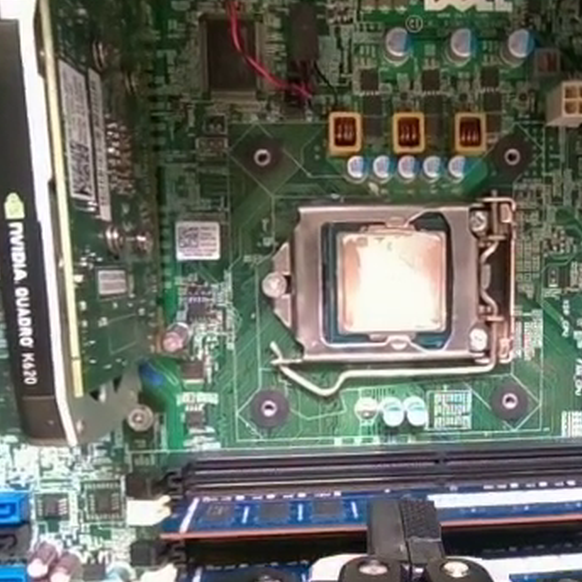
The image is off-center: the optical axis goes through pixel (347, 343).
(1) Determine the vector, in millimetres, from the camera's origin to the square silver processor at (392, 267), with components along x right, y up, z backward.
Solution: 13, 22, -199
